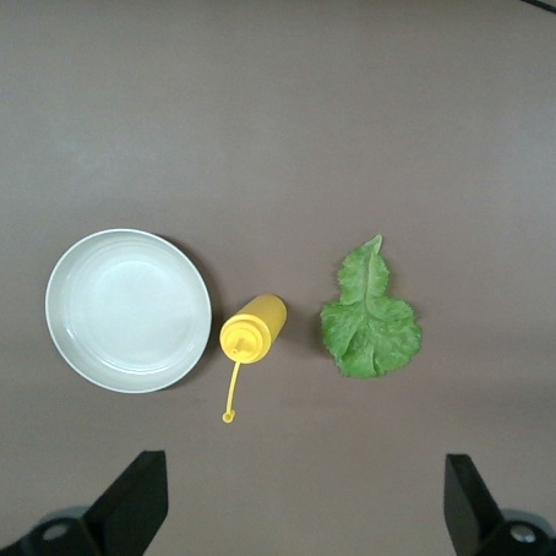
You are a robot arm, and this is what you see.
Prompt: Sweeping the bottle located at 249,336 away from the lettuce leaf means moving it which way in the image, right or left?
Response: left

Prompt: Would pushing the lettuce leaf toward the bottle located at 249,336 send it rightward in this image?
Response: no

